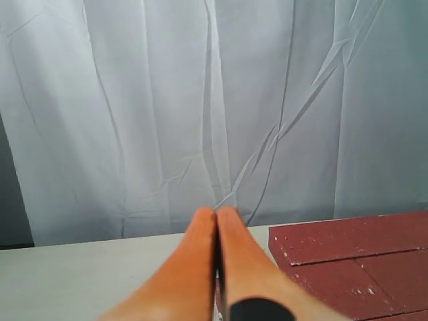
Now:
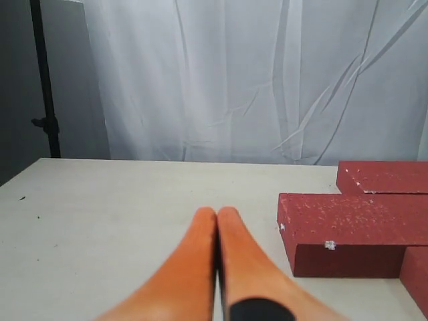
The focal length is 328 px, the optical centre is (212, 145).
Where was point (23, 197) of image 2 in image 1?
out of view
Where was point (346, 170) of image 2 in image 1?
[275, 238]
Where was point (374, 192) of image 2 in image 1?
[299, 264]
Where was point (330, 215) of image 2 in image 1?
hidden
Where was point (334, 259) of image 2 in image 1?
out of view
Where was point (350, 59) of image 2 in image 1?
[270, 129]
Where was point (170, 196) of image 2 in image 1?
[107, 288]
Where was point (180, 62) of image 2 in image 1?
[111, 140]
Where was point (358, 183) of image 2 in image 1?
[285, 254]
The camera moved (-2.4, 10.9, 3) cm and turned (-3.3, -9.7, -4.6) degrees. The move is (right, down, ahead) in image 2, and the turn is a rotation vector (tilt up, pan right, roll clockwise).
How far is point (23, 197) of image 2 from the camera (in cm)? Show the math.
Match in image 1: out of view, so can't triangulate
Estimated depth ~ 57.5 cm
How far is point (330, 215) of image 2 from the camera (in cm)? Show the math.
Match in image 1: hidden, so can't triangulate
Estimated depth ~ 44.1 cm
